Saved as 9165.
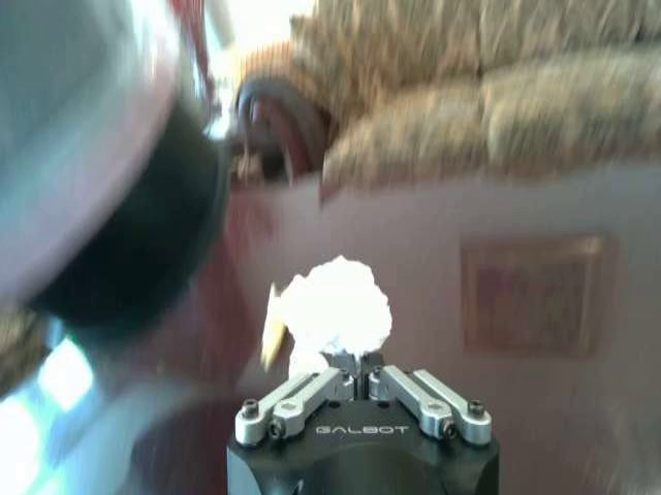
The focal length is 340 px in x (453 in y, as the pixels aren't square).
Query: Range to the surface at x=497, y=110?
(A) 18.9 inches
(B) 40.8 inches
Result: B
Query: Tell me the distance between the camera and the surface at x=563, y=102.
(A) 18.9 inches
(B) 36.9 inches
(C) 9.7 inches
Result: B
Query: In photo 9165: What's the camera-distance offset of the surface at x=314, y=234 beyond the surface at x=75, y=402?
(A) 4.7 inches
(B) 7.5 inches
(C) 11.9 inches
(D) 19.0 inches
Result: B
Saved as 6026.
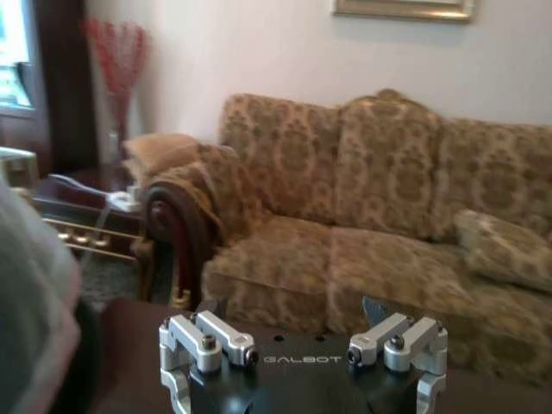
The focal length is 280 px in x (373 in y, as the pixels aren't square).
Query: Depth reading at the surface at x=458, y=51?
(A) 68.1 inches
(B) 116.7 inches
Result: A
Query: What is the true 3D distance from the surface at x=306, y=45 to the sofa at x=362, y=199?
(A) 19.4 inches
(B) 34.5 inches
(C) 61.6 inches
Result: B
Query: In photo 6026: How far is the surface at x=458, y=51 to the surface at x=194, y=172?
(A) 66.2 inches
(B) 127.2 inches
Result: A
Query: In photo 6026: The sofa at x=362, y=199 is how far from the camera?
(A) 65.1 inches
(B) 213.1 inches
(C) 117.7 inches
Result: A
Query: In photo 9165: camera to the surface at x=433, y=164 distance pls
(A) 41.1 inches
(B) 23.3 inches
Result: A
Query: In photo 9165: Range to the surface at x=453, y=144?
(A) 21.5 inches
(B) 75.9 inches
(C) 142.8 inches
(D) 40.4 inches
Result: D
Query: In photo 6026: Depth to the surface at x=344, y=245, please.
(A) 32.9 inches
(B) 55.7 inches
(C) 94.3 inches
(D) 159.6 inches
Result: B
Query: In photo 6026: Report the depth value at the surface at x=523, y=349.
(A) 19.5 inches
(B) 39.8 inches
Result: B
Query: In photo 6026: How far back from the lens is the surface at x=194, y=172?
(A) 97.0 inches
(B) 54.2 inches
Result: B
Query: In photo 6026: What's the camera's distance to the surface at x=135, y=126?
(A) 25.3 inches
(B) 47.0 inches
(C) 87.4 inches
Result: C
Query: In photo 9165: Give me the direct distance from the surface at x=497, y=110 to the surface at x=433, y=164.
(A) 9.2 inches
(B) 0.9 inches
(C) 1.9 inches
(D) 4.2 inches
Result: A
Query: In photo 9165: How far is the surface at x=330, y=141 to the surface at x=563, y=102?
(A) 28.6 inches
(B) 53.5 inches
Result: A
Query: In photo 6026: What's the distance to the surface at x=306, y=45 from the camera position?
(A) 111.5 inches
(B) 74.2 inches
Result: B
